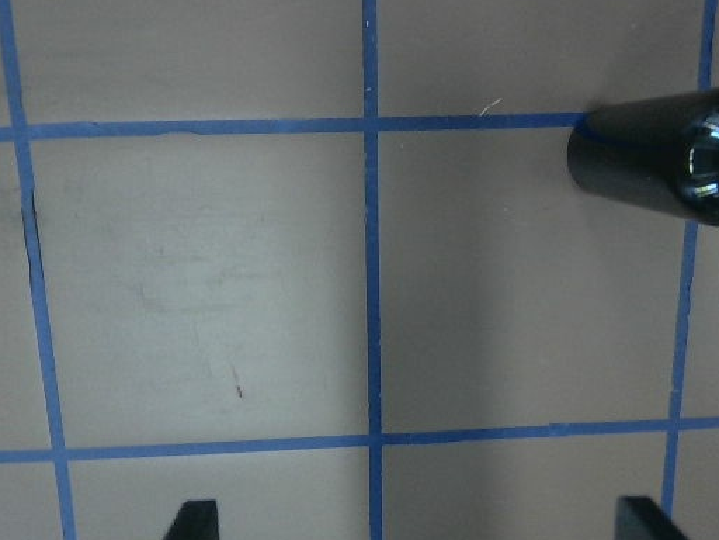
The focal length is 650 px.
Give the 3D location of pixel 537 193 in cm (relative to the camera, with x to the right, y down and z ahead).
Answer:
(13.1, -5.6, 47.7)

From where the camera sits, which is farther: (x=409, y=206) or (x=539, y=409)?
(x=539, y=409)

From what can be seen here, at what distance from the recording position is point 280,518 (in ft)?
1.697

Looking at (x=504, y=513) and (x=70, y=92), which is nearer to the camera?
(x=70, y=92)

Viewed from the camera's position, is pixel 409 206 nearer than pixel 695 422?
Yes

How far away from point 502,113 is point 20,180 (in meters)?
0.342

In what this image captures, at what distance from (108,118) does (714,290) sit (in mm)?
465

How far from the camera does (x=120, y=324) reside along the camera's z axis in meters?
0.479

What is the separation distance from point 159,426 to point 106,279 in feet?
0.393

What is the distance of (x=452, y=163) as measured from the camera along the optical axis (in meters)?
0.470

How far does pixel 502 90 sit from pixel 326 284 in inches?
7.39

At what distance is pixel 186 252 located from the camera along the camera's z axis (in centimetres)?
47.1

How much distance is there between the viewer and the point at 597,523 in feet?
1.754

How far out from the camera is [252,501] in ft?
1.683

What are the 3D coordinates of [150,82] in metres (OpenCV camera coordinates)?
(-0.143, -0.128, 0.447)

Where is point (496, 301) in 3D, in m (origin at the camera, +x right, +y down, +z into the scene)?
(0.104, 0.024, 0.492)

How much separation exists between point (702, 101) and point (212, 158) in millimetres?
307

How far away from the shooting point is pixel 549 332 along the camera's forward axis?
0.499 meters

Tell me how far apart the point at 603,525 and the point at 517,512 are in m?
0.075

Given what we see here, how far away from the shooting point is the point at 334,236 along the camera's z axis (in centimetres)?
47.5

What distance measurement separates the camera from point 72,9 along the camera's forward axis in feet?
1.426
